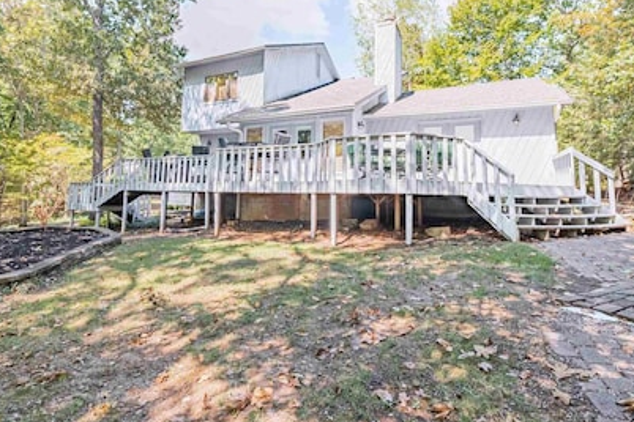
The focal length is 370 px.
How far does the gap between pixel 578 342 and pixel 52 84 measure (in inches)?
746

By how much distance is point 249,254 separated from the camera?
284 inches

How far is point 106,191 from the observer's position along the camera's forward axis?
12.1m

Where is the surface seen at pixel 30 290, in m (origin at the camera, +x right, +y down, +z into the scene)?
(-4.02, 1.06, 5.25)

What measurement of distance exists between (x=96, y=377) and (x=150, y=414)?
818 millimetres

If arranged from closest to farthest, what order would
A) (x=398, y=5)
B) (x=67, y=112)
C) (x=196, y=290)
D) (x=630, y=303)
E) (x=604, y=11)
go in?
(x=630, y=303) → (x=196, y=290) → (x=604, y=11) → (x=67, y=112) → (x=398, y=5)

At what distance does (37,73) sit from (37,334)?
15537 mm

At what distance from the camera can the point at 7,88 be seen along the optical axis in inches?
628

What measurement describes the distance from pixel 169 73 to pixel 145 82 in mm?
1267

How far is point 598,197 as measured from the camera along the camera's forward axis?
8.80 meters

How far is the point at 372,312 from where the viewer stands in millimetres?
4160

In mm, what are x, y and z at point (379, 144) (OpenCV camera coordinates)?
(1285, -1474, 7762)

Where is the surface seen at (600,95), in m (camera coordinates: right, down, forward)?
(11.06, -4.67, 14.54)

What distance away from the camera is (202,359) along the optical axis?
3312 mm

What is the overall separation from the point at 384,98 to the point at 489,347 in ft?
35.8

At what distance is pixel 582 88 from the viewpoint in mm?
15679

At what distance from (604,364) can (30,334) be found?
5123 mm

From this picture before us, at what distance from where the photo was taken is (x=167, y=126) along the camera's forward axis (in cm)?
1779

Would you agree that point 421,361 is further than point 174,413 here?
Yes

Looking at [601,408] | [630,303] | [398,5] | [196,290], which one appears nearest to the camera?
[601,408]

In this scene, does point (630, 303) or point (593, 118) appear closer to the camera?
point (630, 303)

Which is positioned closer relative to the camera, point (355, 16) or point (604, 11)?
point (604, 11)

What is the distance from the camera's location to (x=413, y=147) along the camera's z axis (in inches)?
296
